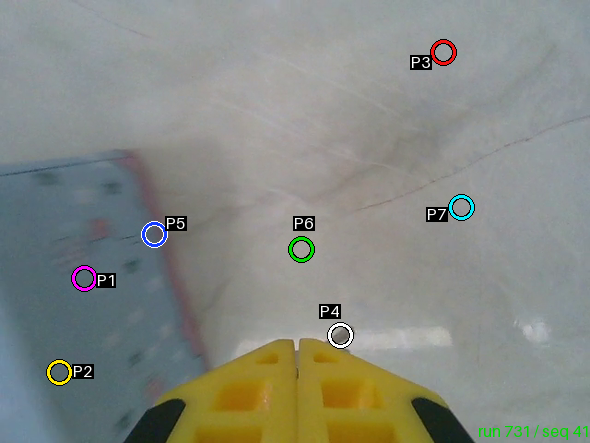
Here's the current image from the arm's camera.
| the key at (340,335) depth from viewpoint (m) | 0.151 |
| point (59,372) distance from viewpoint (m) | 0.103 |
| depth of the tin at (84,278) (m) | 0.116 |
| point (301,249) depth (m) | 0.145 |
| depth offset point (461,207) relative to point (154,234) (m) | -0.028 |
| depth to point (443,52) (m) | 0.114 |
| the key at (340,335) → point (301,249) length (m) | 0.040 |
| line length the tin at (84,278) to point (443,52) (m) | 0.136 |
